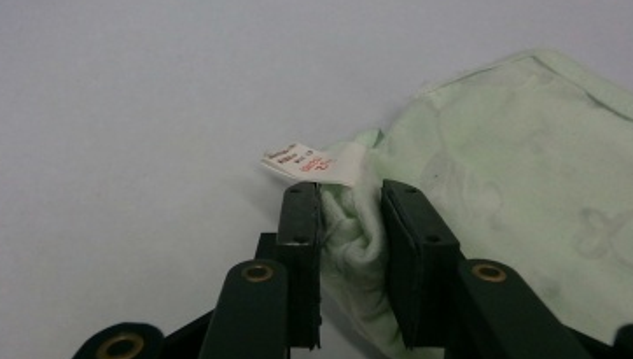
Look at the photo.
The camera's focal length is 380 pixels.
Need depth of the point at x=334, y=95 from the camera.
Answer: 15.0 cm
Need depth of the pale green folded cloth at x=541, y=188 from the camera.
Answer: 10.1 cm
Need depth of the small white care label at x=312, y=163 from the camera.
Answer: 9.9 cm
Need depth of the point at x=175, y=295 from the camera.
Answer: 11.0 cm
